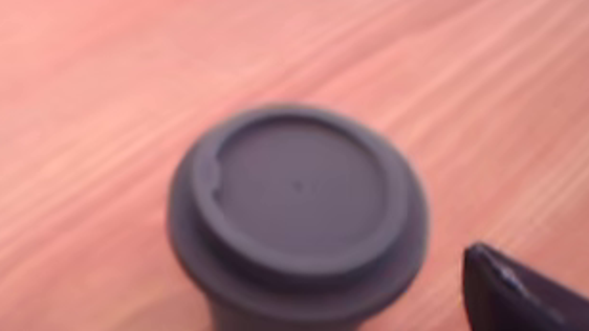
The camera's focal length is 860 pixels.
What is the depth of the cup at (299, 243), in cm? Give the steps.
Physical size ≈ 3.3 cm
Edge pixels: (193, 147), (376, 313)
Size in the image = √((376 - 193)² + (313 - 147)²) = 247 px
Distance from the camera = focal length × physical size / size in the image = 860 × 3.3 / 247 = 11.5 cm
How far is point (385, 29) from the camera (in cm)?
19.8
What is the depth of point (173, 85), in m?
0.189
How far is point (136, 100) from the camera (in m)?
0.186
